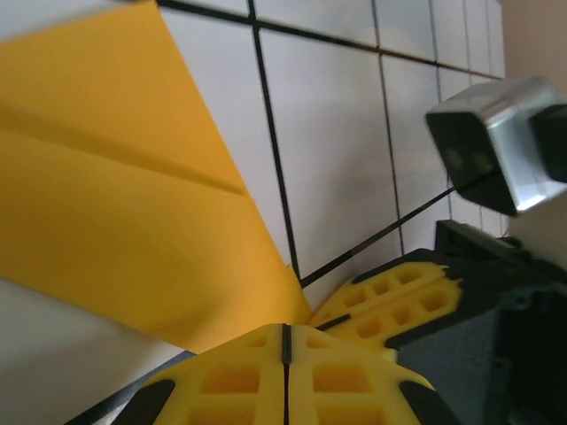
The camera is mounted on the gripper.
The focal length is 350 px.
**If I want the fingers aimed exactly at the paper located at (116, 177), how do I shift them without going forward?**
4.2 cm to the left / 4.2 cm up.

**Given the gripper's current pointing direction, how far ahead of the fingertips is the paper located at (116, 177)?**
Approx. 1.3 cm.

